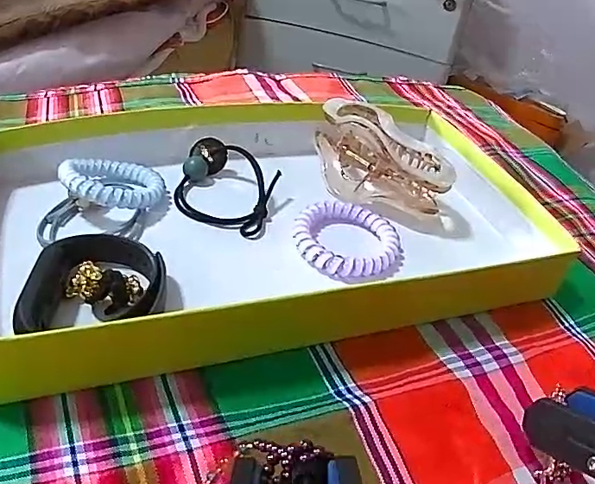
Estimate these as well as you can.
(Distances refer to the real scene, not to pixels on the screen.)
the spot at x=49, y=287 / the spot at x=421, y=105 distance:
33.9 cm
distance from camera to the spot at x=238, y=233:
24.7 cm
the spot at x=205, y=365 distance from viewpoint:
18.3 cm
